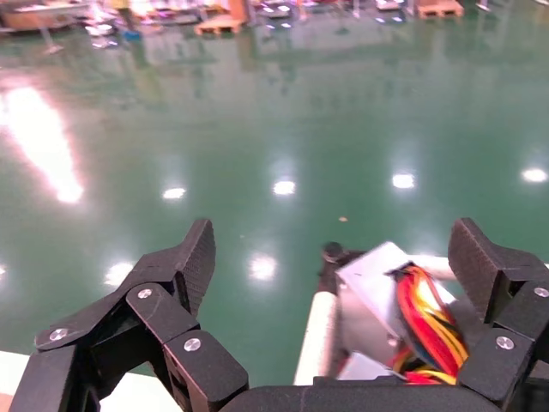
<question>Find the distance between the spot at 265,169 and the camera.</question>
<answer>2.43 meters.</answer>
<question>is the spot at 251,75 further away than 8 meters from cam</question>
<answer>No.</answer>
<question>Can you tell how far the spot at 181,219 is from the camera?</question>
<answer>2.07 meters.</answer>
